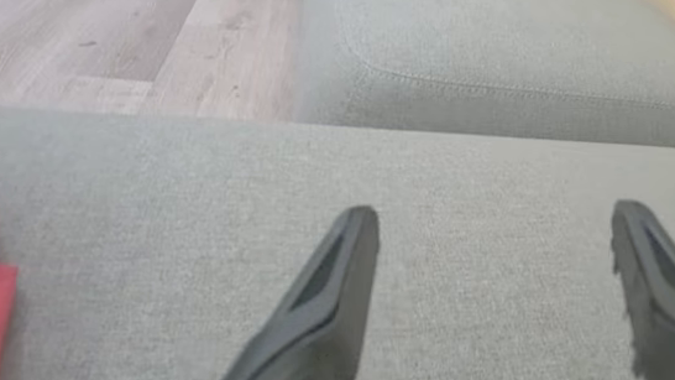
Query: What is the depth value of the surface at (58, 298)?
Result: 10.0 inches.
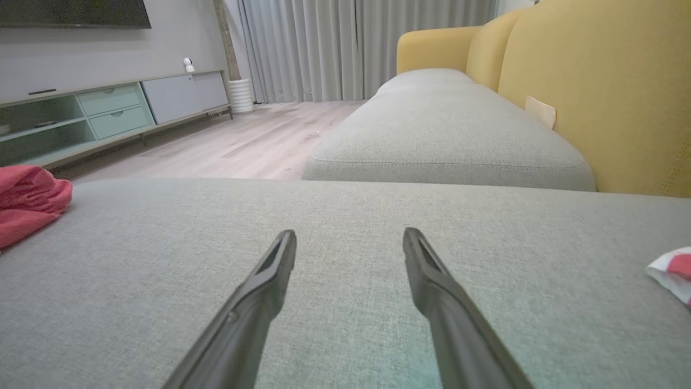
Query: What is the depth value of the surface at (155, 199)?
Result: 12.5 inches.
